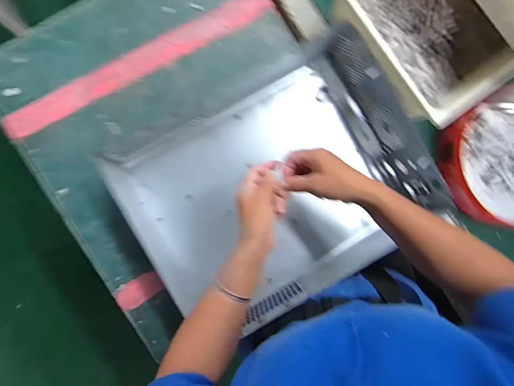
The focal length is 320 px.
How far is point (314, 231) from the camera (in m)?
0.454
